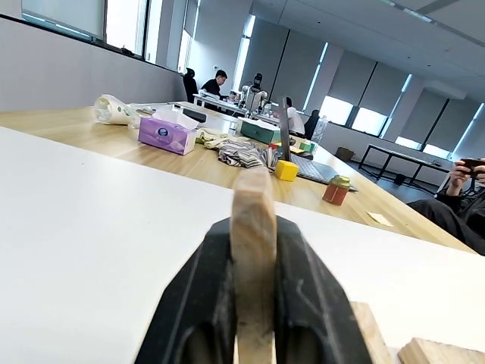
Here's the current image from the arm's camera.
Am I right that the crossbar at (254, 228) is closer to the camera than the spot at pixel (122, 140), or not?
yep
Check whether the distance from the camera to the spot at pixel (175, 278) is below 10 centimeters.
yep
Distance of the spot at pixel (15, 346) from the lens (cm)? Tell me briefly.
The spot at pixel (15, 346) has a depth from the camera of 13.5 centimeters.
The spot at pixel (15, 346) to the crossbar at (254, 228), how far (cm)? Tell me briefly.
As the crow flies, the spot at pixel (15, 346) to the crossbar at (254, 228) is 18.3 centimeters.
